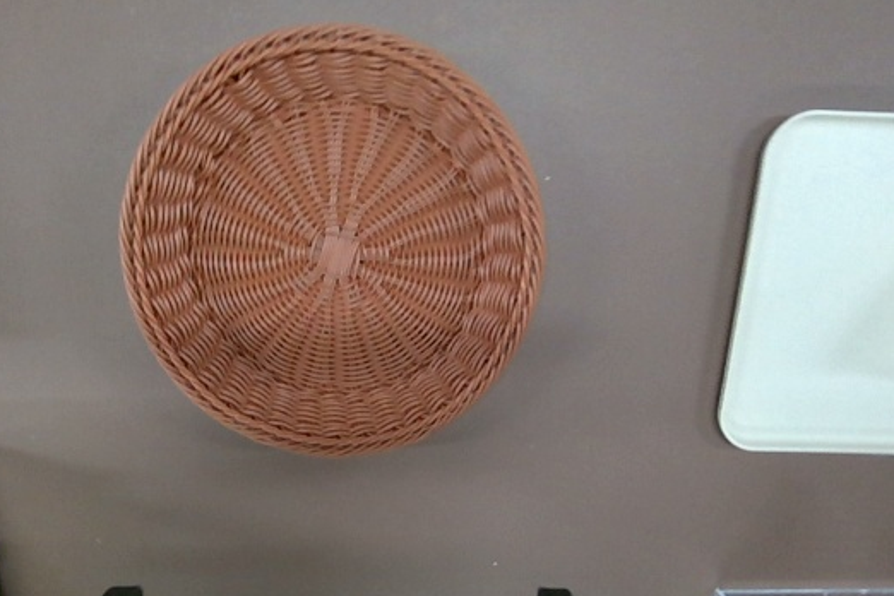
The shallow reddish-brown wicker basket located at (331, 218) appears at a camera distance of 49.5 cm.
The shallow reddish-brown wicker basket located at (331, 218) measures 28.7 cm across.
